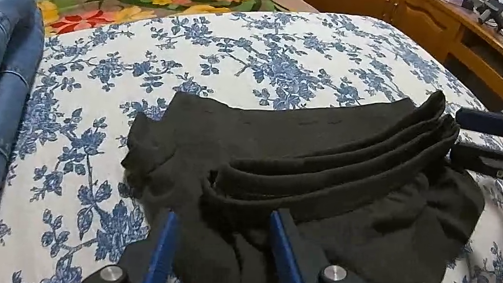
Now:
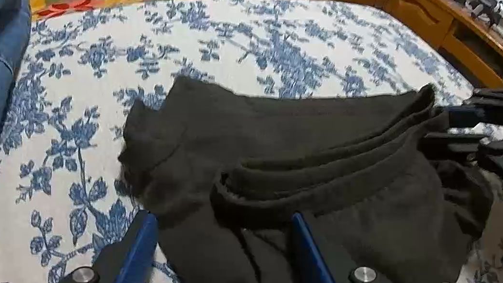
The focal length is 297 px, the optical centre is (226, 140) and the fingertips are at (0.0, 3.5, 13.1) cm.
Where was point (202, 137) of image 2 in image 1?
[197, 145]
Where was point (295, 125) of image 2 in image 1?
[283, 135]
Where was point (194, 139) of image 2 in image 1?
[189, 147]
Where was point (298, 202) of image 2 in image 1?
[282, 204]
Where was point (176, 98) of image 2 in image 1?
[174, 112]
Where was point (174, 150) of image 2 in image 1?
[171, 156]
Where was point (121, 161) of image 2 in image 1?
[124, 166]
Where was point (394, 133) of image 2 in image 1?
[394, 142]
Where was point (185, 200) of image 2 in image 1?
[179, 200]
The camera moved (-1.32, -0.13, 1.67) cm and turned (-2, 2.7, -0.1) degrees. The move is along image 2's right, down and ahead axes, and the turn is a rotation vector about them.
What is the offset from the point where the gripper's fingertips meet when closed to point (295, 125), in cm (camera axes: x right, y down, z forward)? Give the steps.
Same point in image 1: (283, 135)
Lens distortion: small
Without the rotation = (283, 135) rotated by (2, -2.7, 0.1) degrees = (269, 125)
Shift in x = 269 - 295 = -26 px
Pixels from centre = 269 - 226 = 43 px
Depth = (focal length * move right - pixels from centre * move ahead) / shift = (297 * (-1.32) - 43 * 1.67) / (-26) = (-392.04 - 71.81) / (-26) = -463.85 / (-26) = 17.8 cm
Right of the camera = (x - centre x) * depth / focal length = (295 - 226) * 17.8 / 297 = 4.1 cm
Down from the camera = (y - centre y) * depth / focal length = (125 - 140) * 17.8 / 297 = -0.9 cm
Offset = (right, down, depth) - fingertips = (4.1, -0.9, 17.8) - (0.0, 3.5, 13.1) = (4.1, -4.4, 4.7) cm
Between the fingers? no
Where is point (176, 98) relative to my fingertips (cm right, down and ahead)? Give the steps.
Same point in image 1: (174, 112)
Lens distortion: small
Without the rotation = (174, 112) rotated by (2, -2.7, 0.1) degrees = (159, 101)
Shift in x = 159 - 176 = -17 px
Pixels from centre = 159 - 226 = -67 px
Depth = (focal length * move right - pixels from centre * move ahead) / shift = (297 * (-1.32) - (-67) * 1.67) / (-17) = (-392.04 - (-111.89)) / (-17) = -280.15 / (-17) = 16.5 cm
Right of the camera = (x - centre x) * depth / focal length = (176 - 226) * 16.5 / 297 = -2.8 cm
Down from the camera = (y - centre y) * depth / focal length = (98 - 140) * 16.5 / 297 = -2.3 cm
Offset = (right, down, depth) - fingertips = (-2.8, -2.3, 16.5) - (0.0, 3.5, 13.1) = (-2.8, -5.8, 3.4) cm
Between the fingers? no
